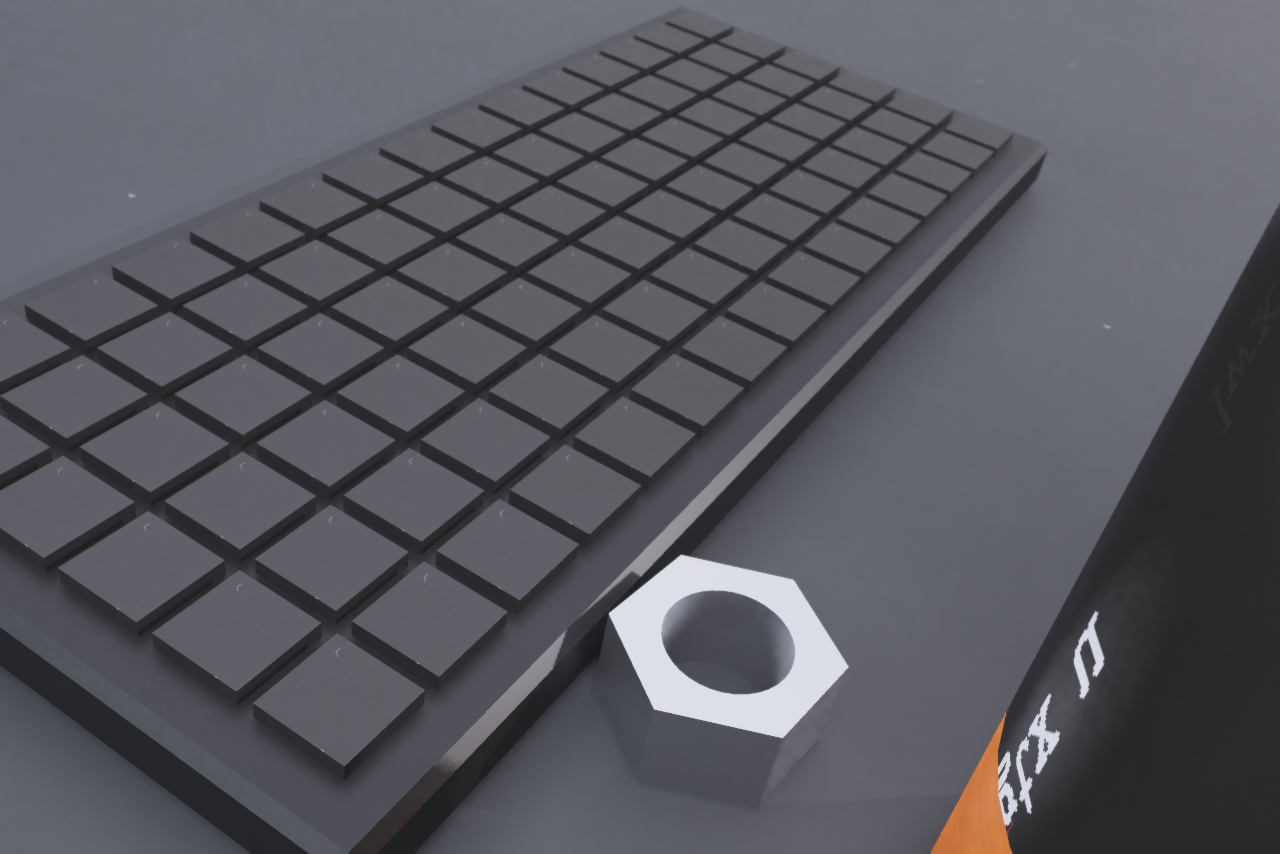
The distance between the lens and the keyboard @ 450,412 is 22.2 centimetres.
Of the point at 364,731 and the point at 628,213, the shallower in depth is the point at 364,731.
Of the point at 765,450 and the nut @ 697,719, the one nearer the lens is the nut @ 697,719.
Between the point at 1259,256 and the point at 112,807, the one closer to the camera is the point at 1259,256.
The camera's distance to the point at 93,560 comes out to 17.8 centimetres.
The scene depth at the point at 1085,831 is 12.3 centimetres.
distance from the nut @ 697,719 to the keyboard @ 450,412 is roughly 7.8 centimetres
